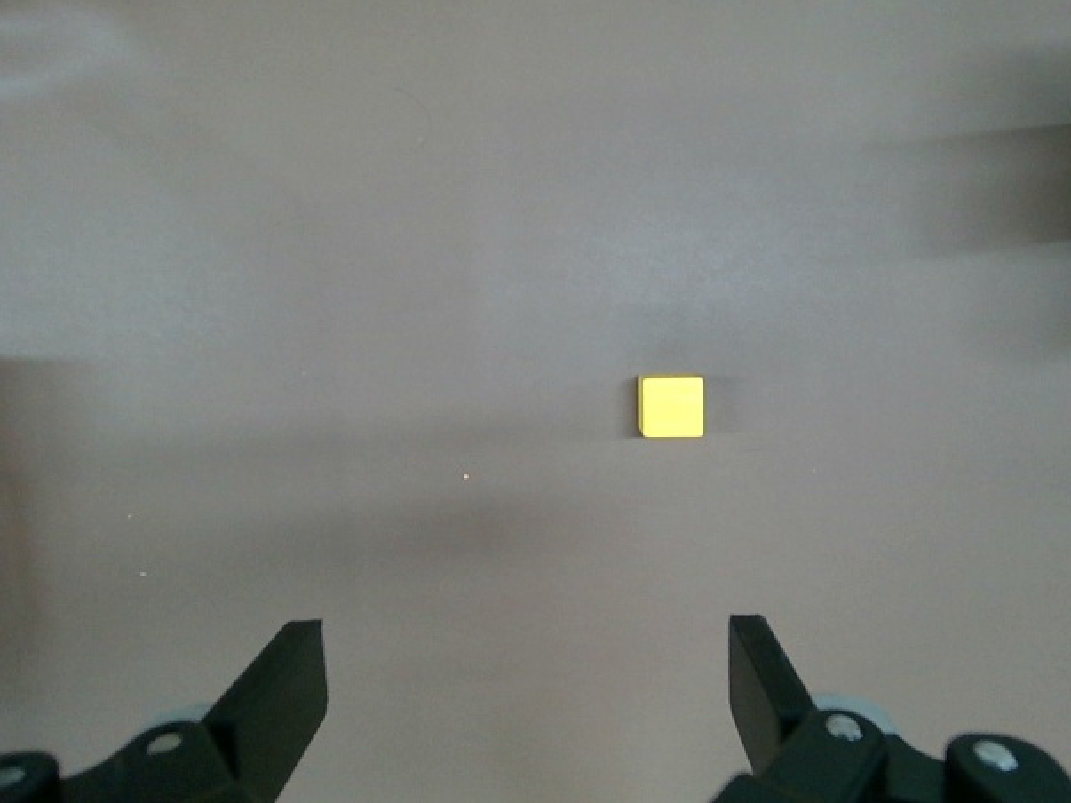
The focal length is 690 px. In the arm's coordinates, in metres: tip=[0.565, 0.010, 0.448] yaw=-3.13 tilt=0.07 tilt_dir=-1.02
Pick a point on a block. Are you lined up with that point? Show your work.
Block: pixel (672, 405)
Spot straight below the gripper: (574, 419)
Error right in the picture ≈ 0.080 m
Error up in the picture ≈ 0.016 m
Picture right, in the arm's axes = (cos(yaw), sin(yaw)) = (cos(-3.13), sin(-3.13)) = (-1.000, -0.012)
Picture up, in the arm's axes = (-sin(yaw), cos(yaw)) = (0.012, -1.000)
Move = error right * picture right + error up * picture up = 0.080 * (-1.000, -0.012) + 0.016 * (0.012, -1.000) = (-0.080, -0.017) m
Target = tip + move = (0.565, 0.010) + (-0.080, -0.017) = (0.485, -0.007) m
Distance to move = sqrt((-0.080)^2 + (-0.017)^2) = 0.082 m
Lined up (within 0.02 m)? 0.082 >= 0.02, so no
